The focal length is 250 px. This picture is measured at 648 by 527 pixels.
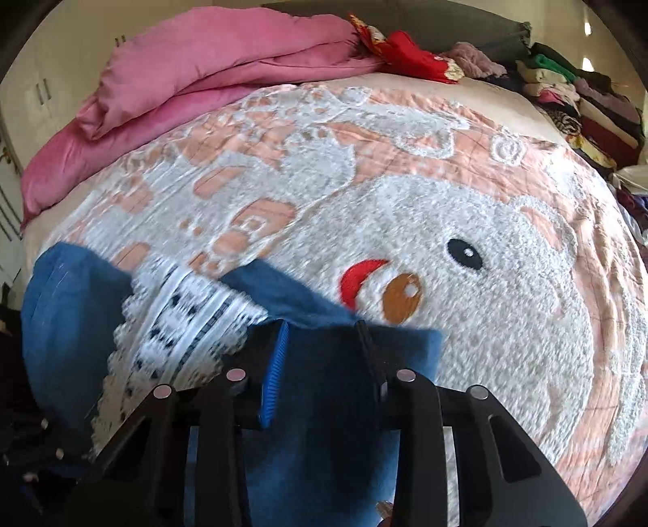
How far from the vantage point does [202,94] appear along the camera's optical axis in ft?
1.457

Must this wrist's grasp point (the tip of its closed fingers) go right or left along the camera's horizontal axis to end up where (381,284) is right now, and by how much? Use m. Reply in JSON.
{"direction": "right", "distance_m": 0.035}

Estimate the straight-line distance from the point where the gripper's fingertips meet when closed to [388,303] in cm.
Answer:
4.1

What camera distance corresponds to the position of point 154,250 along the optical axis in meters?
0.181

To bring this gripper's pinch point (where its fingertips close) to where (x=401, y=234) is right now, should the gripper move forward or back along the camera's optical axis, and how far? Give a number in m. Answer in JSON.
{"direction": "forward", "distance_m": 0.042}

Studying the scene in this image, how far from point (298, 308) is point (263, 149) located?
214 mm

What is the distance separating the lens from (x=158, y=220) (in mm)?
206

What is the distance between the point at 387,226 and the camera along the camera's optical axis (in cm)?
17.7

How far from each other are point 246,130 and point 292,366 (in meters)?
0.316

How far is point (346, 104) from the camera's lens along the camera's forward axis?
36.1cm

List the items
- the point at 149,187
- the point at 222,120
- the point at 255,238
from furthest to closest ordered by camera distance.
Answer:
the point at 222,120
the point at 149,187
the point at 255,238

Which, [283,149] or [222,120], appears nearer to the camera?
[283,149]

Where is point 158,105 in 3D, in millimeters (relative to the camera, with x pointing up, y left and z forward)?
(329, 335, 345)

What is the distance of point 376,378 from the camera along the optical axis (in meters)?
0.073

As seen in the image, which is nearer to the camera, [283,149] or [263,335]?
[263,335]

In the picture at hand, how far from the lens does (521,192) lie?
203 mm

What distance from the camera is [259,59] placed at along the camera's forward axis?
1.487 feet

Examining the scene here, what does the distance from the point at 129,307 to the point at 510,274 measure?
0.796 feet

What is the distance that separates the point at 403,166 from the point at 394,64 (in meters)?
0.787

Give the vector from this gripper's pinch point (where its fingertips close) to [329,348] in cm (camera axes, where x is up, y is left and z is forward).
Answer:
(-0.1, -0.2, -2.0)

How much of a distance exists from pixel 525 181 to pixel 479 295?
21.3 centimetres

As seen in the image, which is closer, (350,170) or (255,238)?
(255,238)

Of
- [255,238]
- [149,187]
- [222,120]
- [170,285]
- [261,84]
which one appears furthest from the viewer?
[261,84]

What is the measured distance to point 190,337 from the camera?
0.333ft

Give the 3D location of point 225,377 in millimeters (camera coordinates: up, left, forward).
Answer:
(-37, 32, 73)

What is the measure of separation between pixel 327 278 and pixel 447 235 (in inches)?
3.84

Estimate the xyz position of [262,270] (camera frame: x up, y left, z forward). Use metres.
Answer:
(-0.002, 0.033, 0.137)
